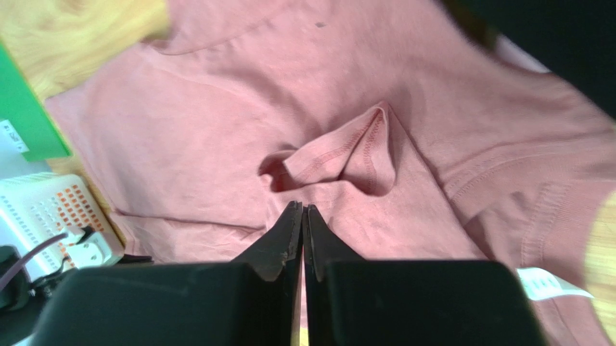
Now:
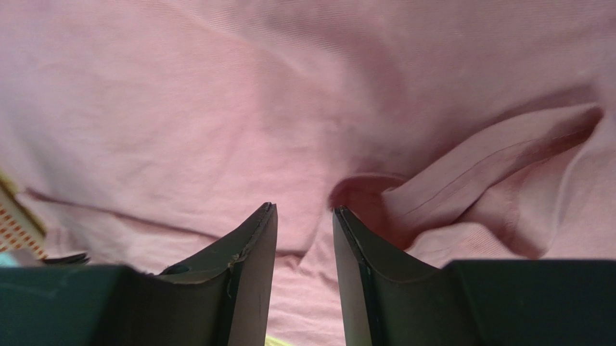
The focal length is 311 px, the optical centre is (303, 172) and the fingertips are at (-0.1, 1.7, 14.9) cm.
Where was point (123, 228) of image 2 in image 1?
[169, 228]
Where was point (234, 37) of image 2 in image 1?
[205, 82]
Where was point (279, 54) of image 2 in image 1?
[226, 87]
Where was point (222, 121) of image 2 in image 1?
[209, 133]
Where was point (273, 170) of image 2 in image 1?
[241, 161]
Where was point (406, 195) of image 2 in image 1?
[297, 159]
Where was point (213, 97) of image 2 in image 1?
[202, 118]
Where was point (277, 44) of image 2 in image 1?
[221, 81]
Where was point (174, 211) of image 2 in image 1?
[196, 207]
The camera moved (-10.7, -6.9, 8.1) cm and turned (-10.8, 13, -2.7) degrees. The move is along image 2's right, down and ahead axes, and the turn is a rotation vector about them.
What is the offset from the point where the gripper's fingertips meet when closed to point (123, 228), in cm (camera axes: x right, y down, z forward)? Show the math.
In image 1: (169, 228)
Lens distortion: small
With the camera's turn undone = (169, 228) rotated by (10.8, -13, 2.7) degrees = (76, 163)
Parallax in y = 163 - 228 = -65 px
Pixels from centre = 163 - 172 = -9 px
Depth = (focal length * move down - pixels from centre * move ahead) / parallax = (311 * (-6.9) - (-9) * 8.1) / (-65) = (-2145.9 - (-72.9)) / (-65) = -2073 / (-65) = 31.9 cm
Right of the camera ~ -18.6 cm
Down from the camera ~ 5.9 cm
Offset = (right, down, depth) - fingertips = (-18.6, 5.9, 31.9) - (-0.1, 1.7, 14.9) = (-18.5, 4.2, 17.0) cm
Between the fingers? no
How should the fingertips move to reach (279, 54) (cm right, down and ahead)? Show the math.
In image 1: (226, 87)
Lens distortion: small
With the camera's turn undone = (226, 87) rotated by (10.8, -13, 2.7) degrees = (142, 2)
Parallax in x = 142 - 279 = -137 px
Pixels from centre = 142 - 303 = -161 px
Depth = (focal length * move right - pixels from centre * move ahead) / parallax = (311 * (-10.7) - (-161) * 8.1) / (-137) = (-3327.7 - (-1304.1)) / (-137) = -2023.6 / (-137) = 14.8 cm
Right of the camera = (x - centre x) * depth / focal length = (279 - 303) * 14.8 / 311 = -1.1 cm
Down from the camera = (y - centre y) * depth / focal length = (54 - 172) * 14.8 / 311 = -5.6 cm
Offset = (right, down, depth) - fingertips = (-1.1, -5.6, 14.8) - (-0.1, 1.7, 14.9) = (-1.0, -7.3, -0.1) cm
Between the fingers? no
